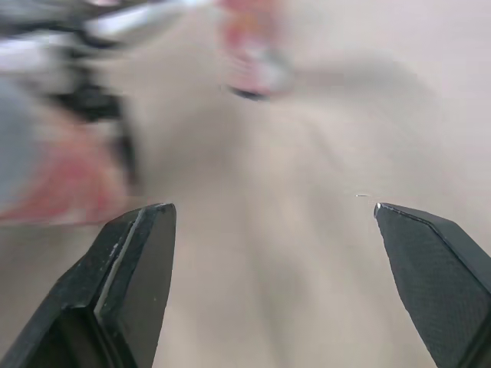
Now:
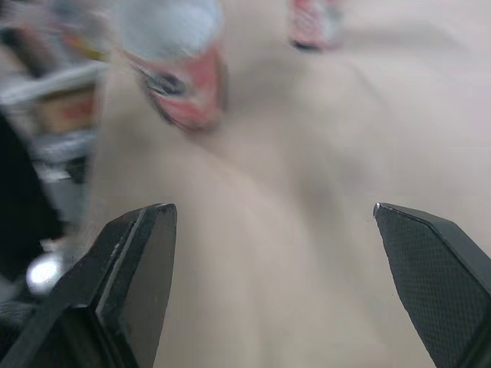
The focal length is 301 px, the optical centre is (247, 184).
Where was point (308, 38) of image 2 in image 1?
[249, 86]
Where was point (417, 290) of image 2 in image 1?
on the gripper
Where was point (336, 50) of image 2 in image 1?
[282, 99]
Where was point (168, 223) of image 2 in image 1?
on the gripper
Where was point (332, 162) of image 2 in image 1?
[259, 274]
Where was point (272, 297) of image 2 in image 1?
out of view
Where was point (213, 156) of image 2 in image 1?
hidden
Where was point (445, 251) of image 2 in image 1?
on the gripper
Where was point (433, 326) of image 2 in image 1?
on the gripper
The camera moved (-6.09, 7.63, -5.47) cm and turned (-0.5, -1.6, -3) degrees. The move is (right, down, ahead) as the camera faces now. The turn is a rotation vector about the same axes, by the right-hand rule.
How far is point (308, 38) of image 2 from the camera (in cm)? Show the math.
In image 1: (249, 86)
Lens distortion: small
Without the rotation = (249, 86) rotated by (0.5, 1.6, 3) degrees = (263, 83)
Disparity in x = 263 - 308 = -45 px
Pixels from centre = 263 - 247 = 16 px
Depth = (focal length × move right - pixels from centre × move ahead) / disparity = (301 × (-6.09) - 16 × (-5.47)) / (-45) = (-1833.09 - (-87.52)) / (-45) = -1745.57 / (-45) = 38.8 cm
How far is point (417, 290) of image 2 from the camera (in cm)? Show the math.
In image 1: it moves with the camera, so can't triangulate
Depth ≈ 7.9 cm
